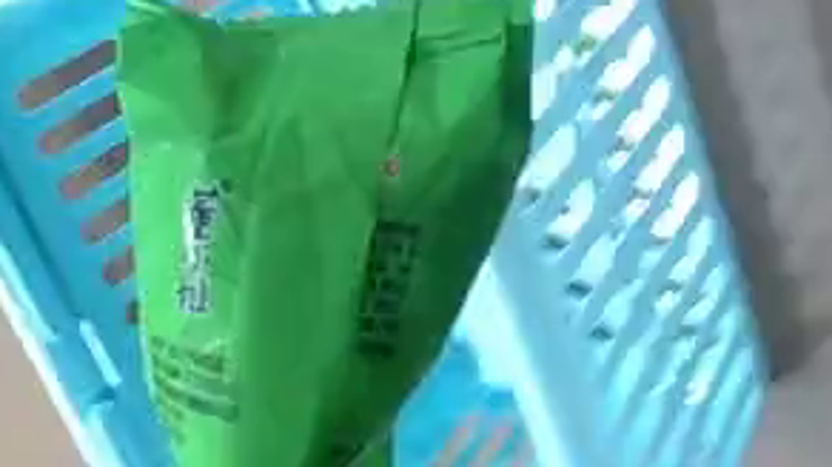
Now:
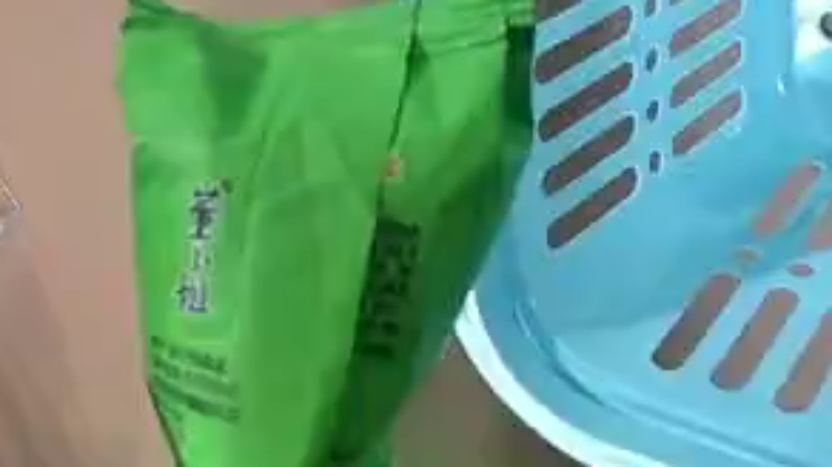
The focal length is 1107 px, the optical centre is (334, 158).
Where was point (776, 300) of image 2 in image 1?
out of view
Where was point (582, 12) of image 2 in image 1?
hidden
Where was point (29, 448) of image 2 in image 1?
out of view
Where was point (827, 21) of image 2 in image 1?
hidden
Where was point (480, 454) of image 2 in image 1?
out of view
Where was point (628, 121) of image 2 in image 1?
hidden
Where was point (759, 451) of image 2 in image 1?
out of view
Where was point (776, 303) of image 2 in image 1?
out of view
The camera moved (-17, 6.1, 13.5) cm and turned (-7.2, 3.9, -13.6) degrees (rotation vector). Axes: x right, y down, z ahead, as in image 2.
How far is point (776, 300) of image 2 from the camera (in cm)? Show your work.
In image 1: out of view, so can't triangulate
Estimated depth ≈ 35.5 cm
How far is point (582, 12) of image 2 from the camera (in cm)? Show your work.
In image 1: hidden, so can't triangulate
Estimated depth ≈ 33.4 cm
